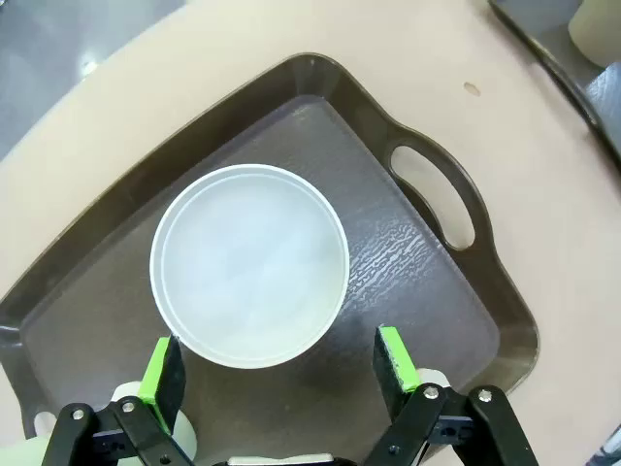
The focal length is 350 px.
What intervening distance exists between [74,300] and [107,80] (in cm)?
21.0

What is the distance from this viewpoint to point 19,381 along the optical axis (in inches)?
9.03

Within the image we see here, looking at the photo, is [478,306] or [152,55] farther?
[152,55]

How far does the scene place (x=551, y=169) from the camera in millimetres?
243

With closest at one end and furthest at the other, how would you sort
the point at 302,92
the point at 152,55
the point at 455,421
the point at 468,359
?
1. the point at 455,421
2. the point at 468,359
3. the point at 302,92
4. the point at 152,55

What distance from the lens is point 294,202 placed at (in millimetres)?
209

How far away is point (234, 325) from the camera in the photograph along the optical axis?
21.7 cm

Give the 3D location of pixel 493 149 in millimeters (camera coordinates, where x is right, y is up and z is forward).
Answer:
(153, 73, 248)

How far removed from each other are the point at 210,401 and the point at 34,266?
0.182 meters

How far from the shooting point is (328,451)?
0.729ft

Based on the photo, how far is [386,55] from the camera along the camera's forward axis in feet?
0.867

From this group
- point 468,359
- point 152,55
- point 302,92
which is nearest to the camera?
point 468,359

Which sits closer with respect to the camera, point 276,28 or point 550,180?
point 550,180

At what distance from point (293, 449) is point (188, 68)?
321 millimetres

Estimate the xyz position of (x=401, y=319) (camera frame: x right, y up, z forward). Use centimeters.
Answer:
(6.7, -5.4, 23.1)

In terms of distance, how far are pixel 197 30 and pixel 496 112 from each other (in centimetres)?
27.9

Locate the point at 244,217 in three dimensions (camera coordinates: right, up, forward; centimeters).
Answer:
(-3.9, 1.5, 22.9)

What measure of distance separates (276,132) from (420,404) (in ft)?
0.710

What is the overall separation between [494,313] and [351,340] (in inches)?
4.18

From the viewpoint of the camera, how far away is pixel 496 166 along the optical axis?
0.246 m

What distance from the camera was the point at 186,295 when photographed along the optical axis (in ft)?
0.671

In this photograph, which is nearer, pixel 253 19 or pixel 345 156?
pixel 345 156

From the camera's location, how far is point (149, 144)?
26.7 centimetres
